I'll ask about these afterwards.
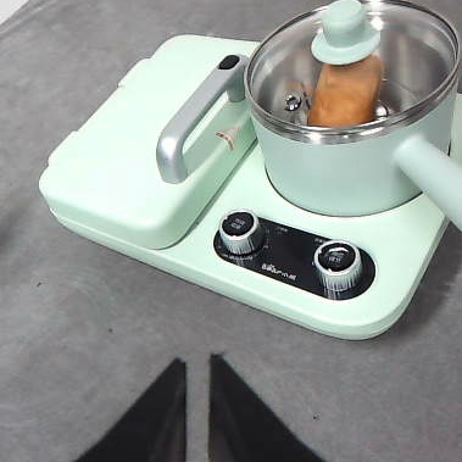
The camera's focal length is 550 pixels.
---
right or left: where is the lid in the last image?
right
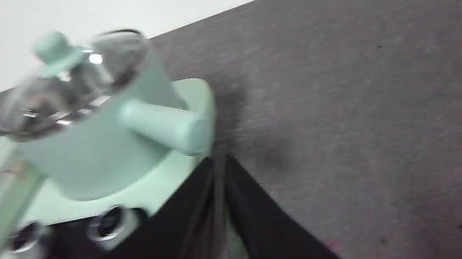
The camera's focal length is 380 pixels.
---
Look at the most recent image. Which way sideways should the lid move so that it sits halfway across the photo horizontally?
right
